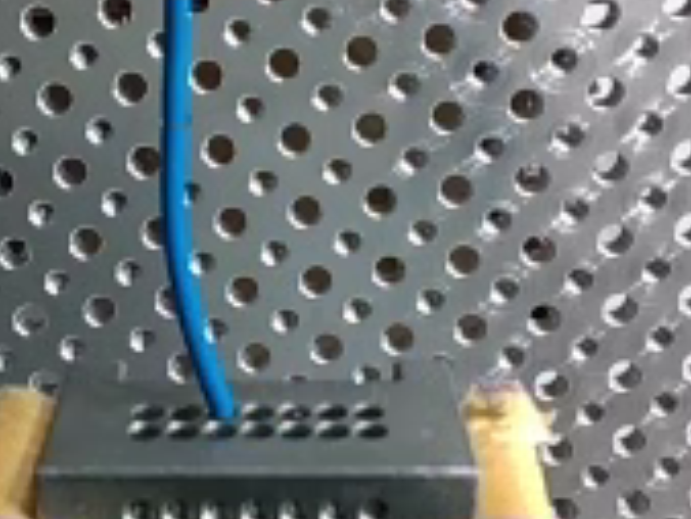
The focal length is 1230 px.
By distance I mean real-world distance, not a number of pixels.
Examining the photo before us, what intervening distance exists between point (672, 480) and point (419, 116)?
130mm

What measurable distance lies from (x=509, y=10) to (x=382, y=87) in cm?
3.7

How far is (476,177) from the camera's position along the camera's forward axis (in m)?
0.327

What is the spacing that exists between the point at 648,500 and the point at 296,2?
0.573 feet

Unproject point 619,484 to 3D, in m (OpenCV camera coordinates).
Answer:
(0.078, 0.064, 0.359)

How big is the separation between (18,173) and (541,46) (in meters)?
0.139

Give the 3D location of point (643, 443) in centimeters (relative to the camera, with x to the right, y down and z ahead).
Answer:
(8.4, 5.2, 35.7)

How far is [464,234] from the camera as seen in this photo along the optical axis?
33.2 cm

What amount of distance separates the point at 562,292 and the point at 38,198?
143mm

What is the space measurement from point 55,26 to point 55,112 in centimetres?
2.3

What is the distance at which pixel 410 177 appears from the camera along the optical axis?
32.6 centimetres

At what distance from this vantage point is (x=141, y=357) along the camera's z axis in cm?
33.9

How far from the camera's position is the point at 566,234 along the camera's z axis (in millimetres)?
334

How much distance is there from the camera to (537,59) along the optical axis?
1.042 ft

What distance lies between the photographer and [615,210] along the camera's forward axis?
13.07 inches

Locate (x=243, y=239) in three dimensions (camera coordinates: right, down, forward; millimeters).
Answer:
(-27, -5, 329)

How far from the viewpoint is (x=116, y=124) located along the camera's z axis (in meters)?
0.317

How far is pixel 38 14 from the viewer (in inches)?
12.32
